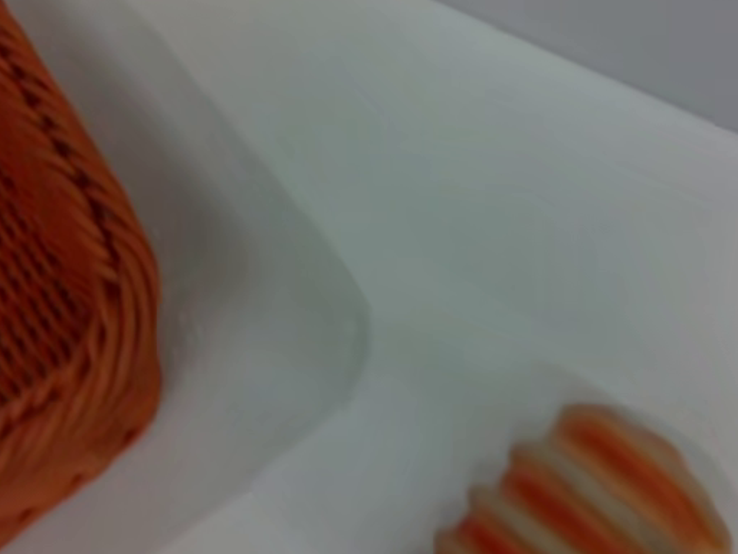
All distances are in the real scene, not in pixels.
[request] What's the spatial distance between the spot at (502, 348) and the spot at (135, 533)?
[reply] around 130 mm
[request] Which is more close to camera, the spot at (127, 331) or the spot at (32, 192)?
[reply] the spot at (127, 331)
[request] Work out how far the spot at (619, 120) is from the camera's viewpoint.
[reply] around 302 mm
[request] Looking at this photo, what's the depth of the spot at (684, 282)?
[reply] around 272 mm
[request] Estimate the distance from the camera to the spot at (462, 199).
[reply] around 302 mm
